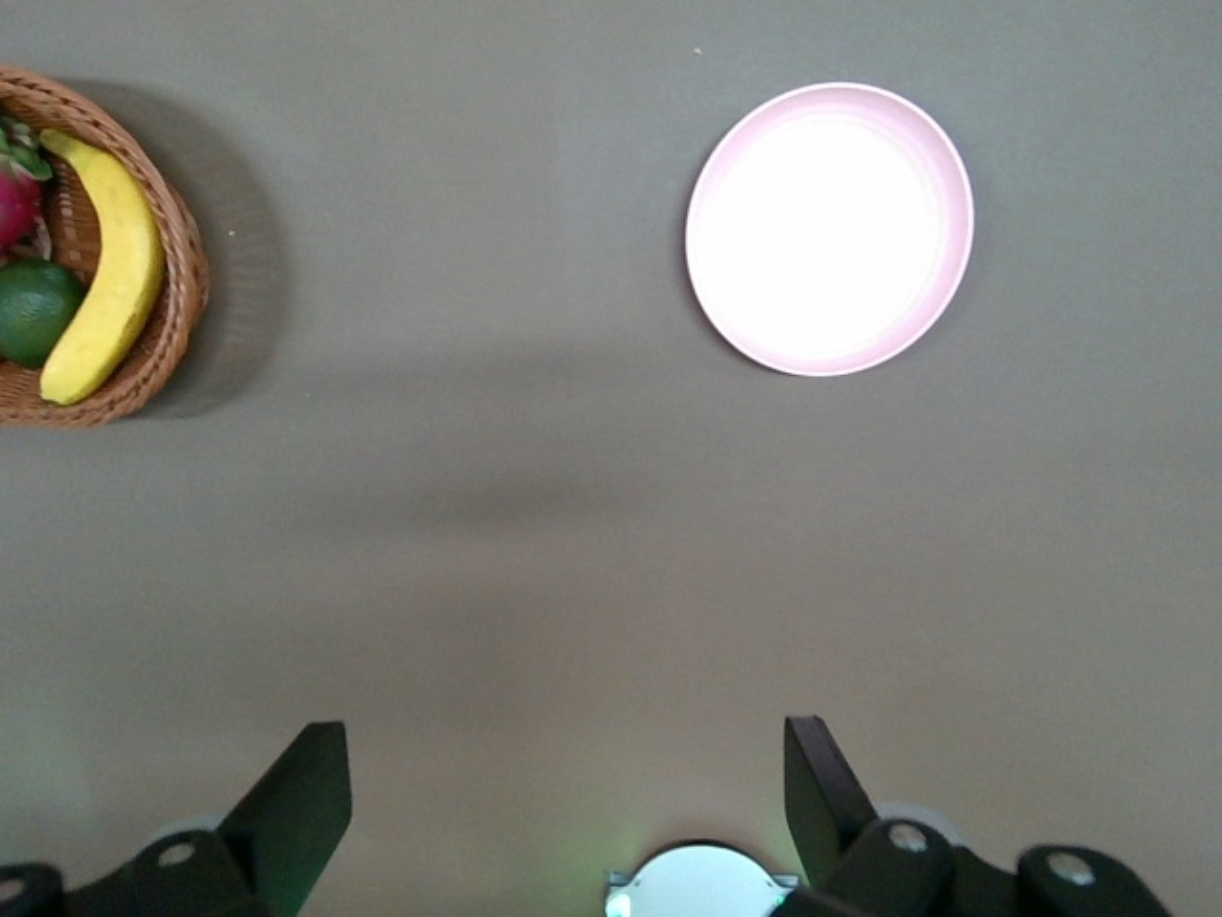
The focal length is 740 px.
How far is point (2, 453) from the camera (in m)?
0.632
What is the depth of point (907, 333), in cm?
53.2
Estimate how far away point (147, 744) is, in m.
0.704
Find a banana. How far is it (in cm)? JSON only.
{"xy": [107, 323], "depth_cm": 52.7}
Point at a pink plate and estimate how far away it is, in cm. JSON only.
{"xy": [829, 214], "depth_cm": 52.2}
